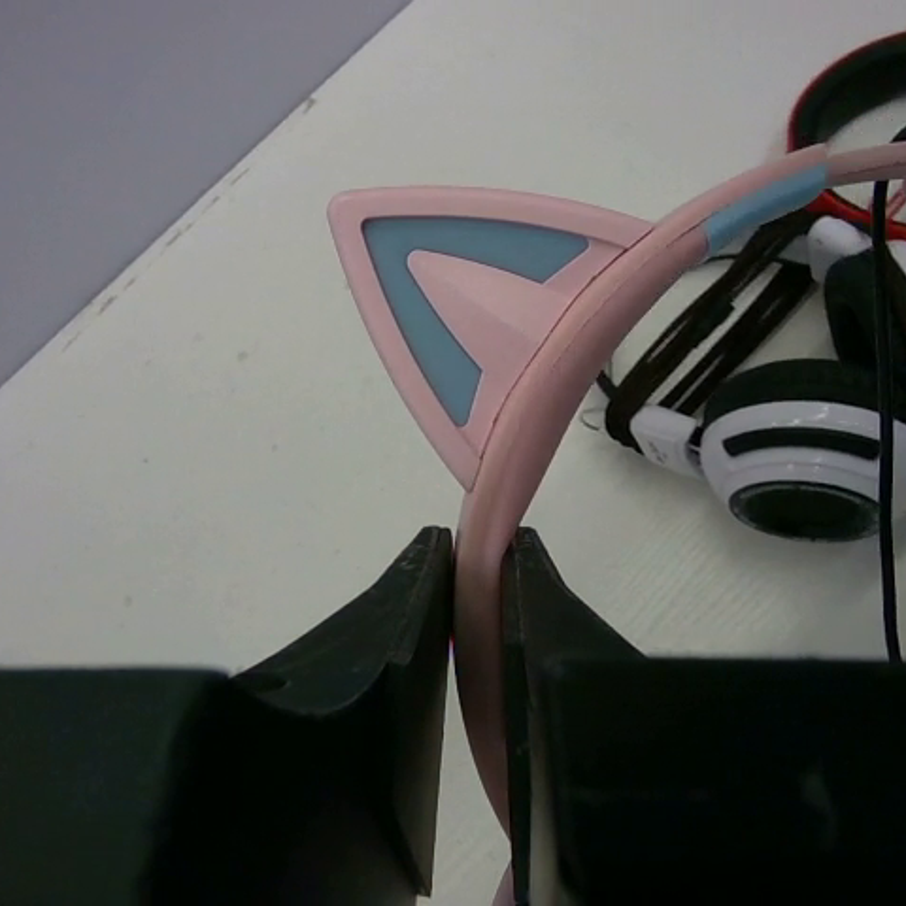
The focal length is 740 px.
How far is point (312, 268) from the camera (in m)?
0.527
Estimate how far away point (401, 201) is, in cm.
12.1
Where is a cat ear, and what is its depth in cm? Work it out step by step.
Position in the image: (465, 274)
Opposite edges: (333, 201), (539, 343)
Apparent size = √((539 − 333)² + (343 − 201)²) = 250 px
Actual size ≈ 4.2 cm
Distance from the camera = focal length × actual size ÷ apparent size = 740 × 4.2 ÷ 250 = 12.4 cm
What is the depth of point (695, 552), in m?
0.379
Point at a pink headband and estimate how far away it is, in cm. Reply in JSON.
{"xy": [535, 338], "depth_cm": 12.6}
